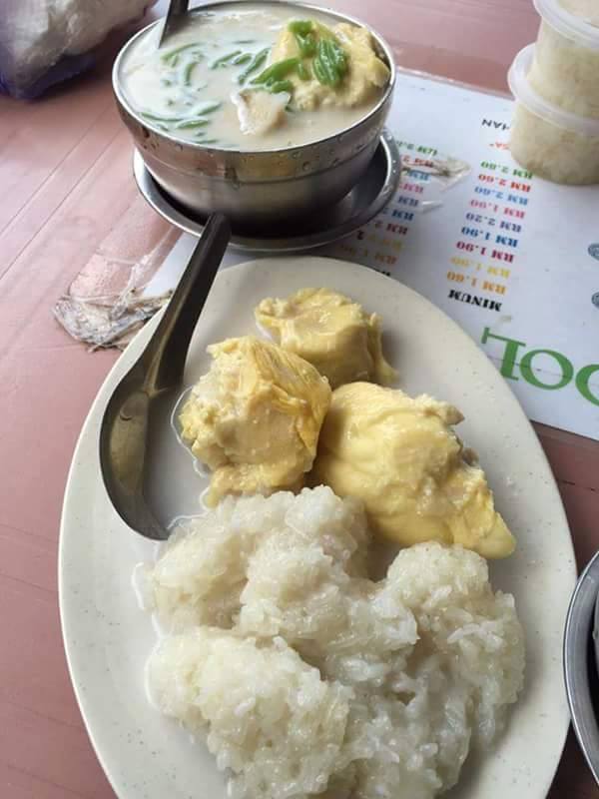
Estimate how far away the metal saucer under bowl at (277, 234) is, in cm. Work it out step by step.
Edge pixels: (139, 192), (401, 170)
Physical size ~ 13.2 cm
Apparent size = sqrt((401 - 139)**2 + (192 - 170)**2) = 263 px
Focal length ~ 690 px
Depth = focal length * physical size / apparent size = 690 * 13.2 / 263 = 34.6 cm
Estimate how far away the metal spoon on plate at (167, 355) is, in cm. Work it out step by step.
Edge pixels: (216, 215), (149, 539)
Physical size ~ 13.4 cm
Apparent size = sqrt((216 - 149)**2 + (539 - 215)**2) = 331 px
Depth = focal length * physical size / apparent size = 690 * 13.4 / 331 = 27.9 cm
